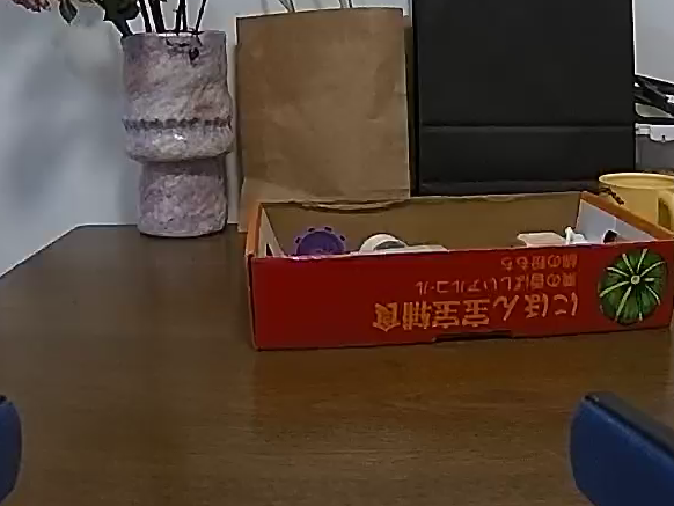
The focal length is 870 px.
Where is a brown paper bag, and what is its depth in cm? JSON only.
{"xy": [324, 129], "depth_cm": 102.0}
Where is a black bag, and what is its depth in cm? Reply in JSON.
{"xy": [524, 44], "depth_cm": 94.6}
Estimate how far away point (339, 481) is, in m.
0.423
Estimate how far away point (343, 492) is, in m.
0.413
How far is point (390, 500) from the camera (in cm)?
40.2
